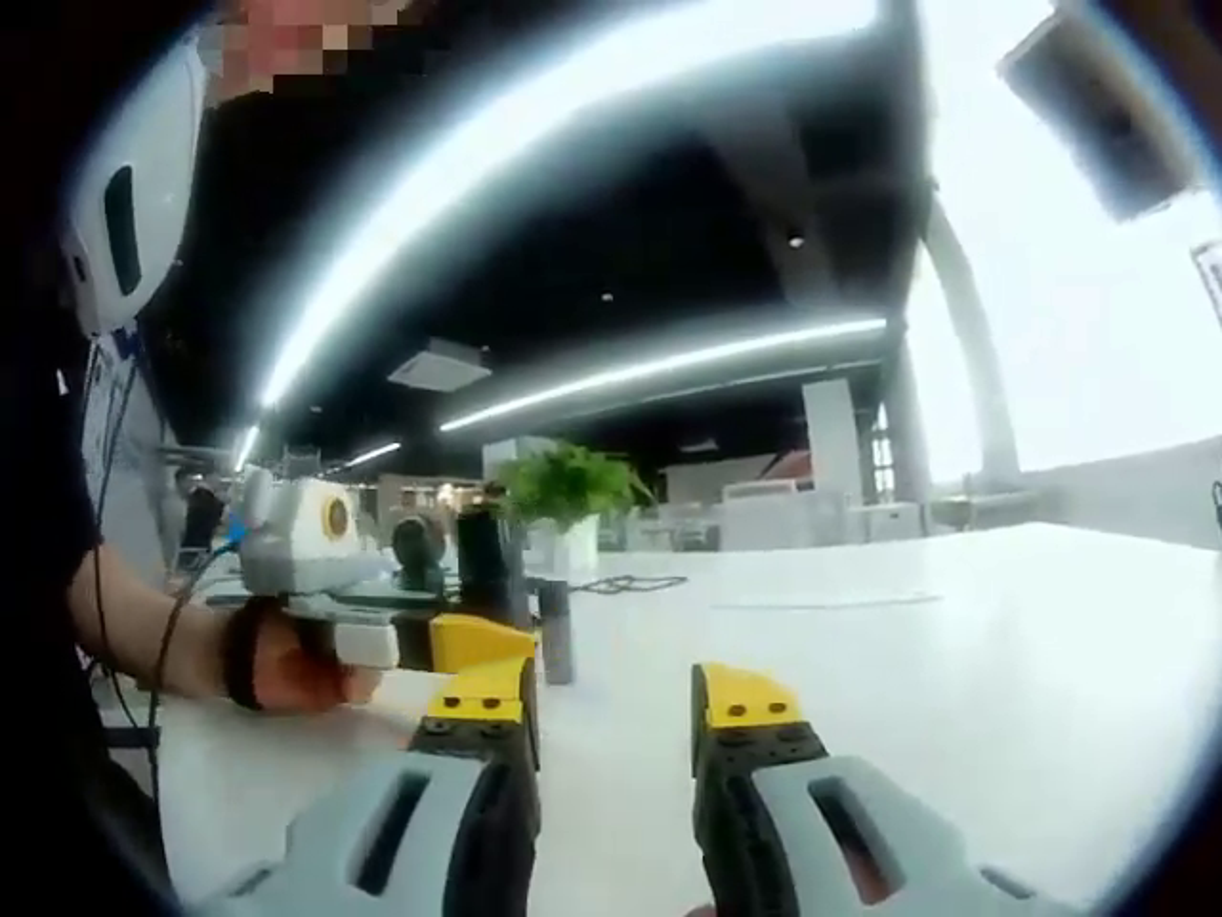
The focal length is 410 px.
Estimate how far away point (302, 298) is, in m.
2.239
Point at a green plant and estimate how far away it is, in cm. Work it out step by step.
Pixel: (562, 486)
Opposite edges: (558, 444), (583, 516)
Size in pixels = √((583 - 558)² + (516 - 444)²) = 76 px
True size ≈ 18.2 cm
Depth = focal length × true size / size in pixels = 410 × 18.2 / 76 = 98.2 cm
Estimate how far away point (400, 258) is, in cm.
223.1
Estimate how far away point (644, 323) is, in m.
3.520
